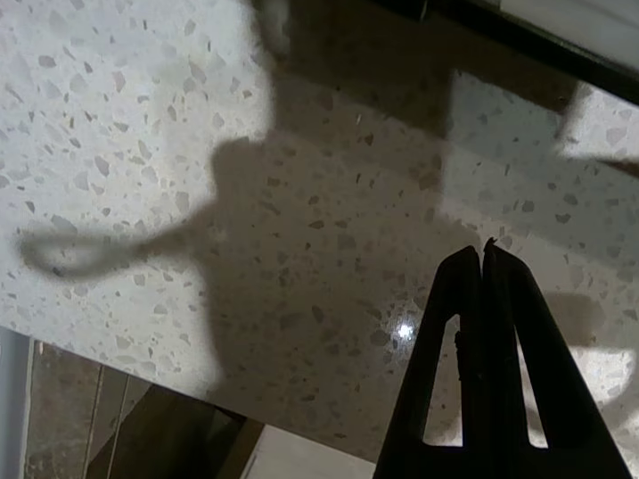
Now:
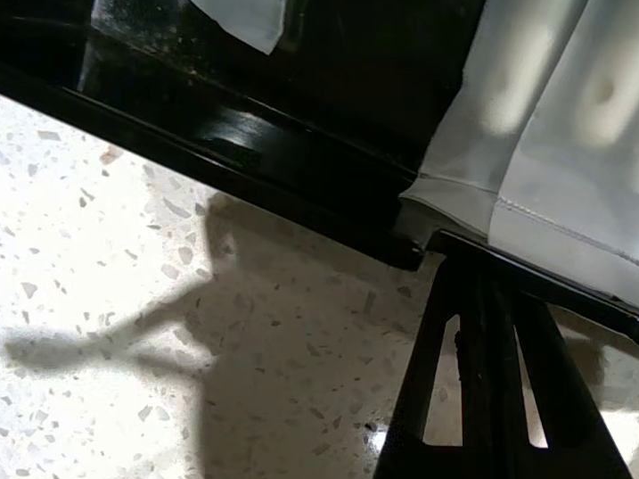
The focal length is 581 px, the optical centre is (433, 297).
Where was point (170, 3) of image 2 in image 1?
out of view
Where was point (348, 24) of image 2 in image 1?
out of view
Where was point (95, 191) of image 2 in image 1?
out of view
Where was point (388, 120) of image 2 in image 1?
out of view
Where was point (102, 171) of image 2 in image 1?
out of view
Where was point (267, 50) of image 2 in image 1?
out of view
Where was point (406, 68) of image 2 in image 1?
out of view
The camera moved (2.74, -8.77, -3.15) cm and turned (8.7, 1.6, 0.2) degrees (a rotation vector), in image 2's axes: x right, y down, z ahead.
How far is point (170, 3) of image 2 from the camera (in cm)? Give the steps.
Same point in image 1: out of view, so can't triangulate
Depth by eye ≈ 12.5 cm
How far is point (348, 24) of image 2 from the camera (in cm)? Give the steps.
Same point in image 1: out of view, so can't triangulate
Depth by eye ≈ 12.5 cm
